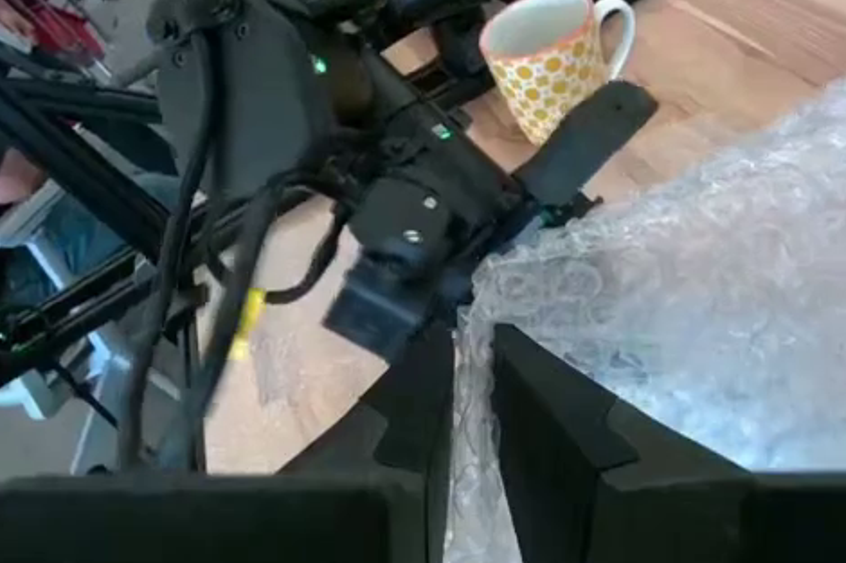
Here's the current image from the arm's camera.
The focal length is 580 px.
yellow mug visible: yes
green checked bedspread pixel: not in the image
